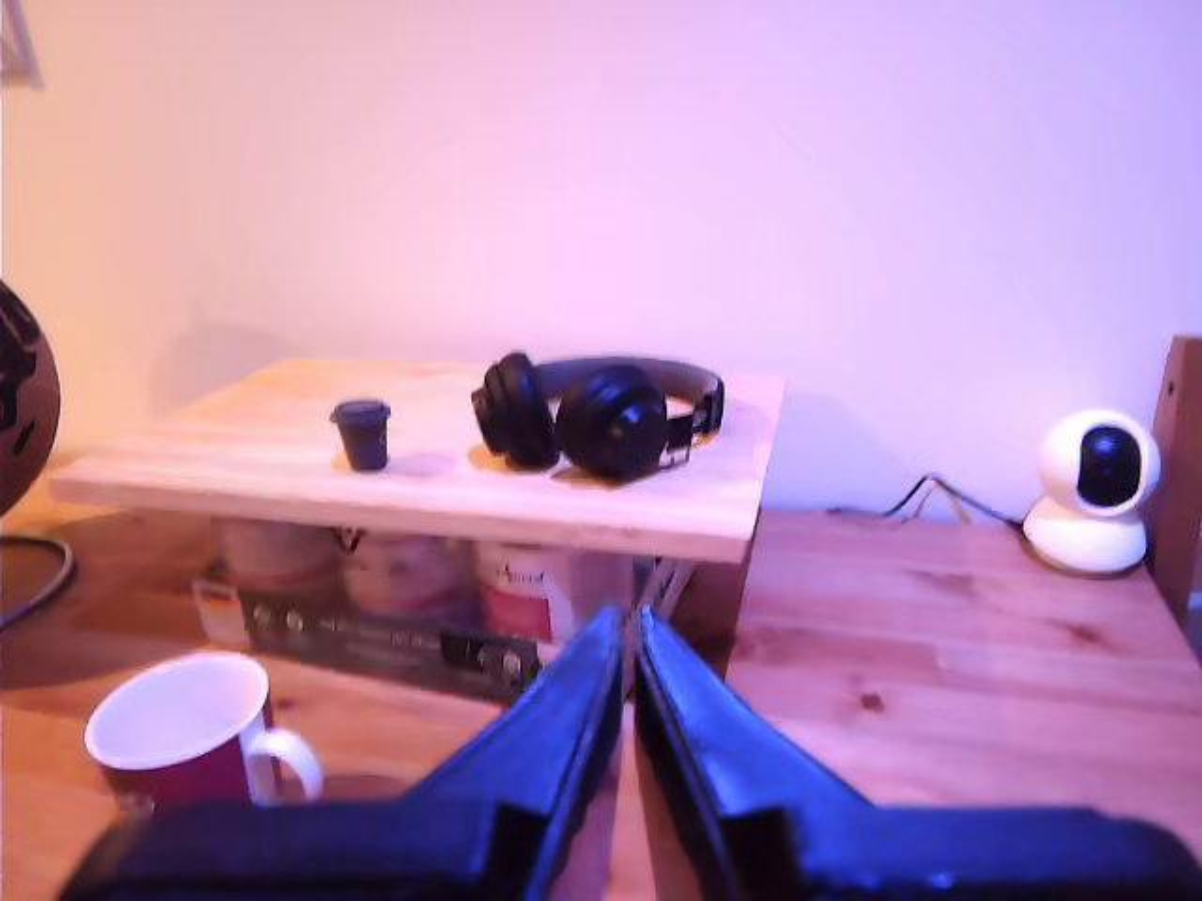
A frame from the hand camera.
Measured across, the capsule comes to 0.028 m.
The actual length of the capsule is close to 0.047 m.
